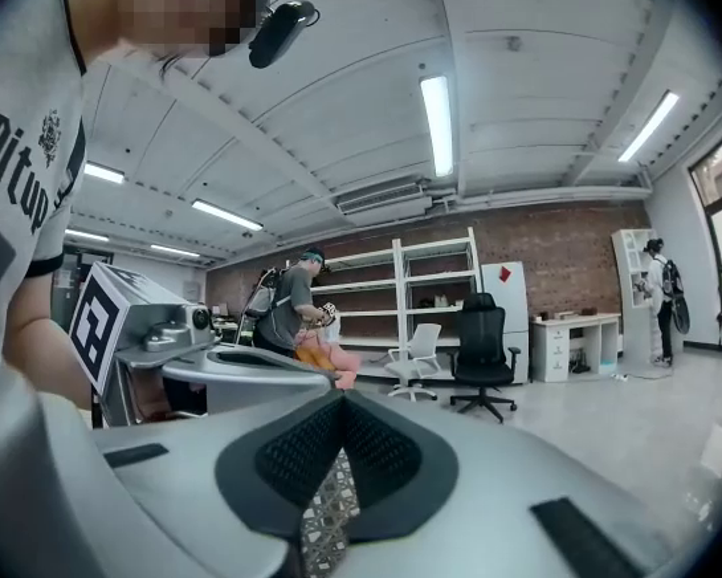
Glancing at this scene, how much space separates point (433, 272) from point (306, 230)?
2356mm

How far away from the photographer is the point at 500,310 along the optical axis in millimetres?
1672

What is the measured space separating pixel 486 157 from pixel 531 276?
1.603m

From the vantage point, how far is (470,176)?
2255mm

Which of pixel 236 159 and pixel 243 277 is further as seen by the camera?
pixel 243 277

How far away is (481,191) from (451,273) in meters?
1.540

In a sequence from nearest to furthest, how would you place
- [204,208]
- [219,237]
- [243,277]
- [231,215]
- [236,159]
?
[236,159], [204,208], [231,215], [219,237], [243,277]

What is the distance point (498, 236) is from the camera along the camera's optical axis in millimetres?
2439

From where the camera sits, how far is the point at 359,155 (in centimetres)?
190.8

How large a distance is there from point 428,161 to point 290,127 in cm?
150.3

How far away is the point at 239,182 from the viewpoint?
203.7 centimetres

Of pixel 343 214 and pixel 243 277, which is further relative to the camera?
pixel 243 277

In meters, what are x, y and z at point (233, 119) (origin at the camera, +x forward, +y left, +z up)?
(1.142, 1.007, 1.383)

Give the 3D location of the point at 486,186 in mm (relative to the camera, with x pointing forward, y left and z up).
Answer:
(2436, -1807, 1442)

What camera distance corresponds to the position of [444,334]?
2.436m

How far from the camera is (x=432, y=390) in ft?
6.480

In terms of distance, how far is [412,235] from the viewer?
9.448 feet

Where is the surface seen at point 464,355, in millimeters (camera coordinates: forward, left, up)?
(1705, -954, -612)

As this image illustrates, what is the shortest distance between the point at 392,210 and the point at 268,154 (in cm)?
166.0

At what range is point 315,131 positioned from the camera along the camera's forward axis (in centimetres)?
153.4

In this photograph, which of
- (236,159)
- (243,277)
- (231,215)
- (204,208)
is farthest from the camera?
(243,277)

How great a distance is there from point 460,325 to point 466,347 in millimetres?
216
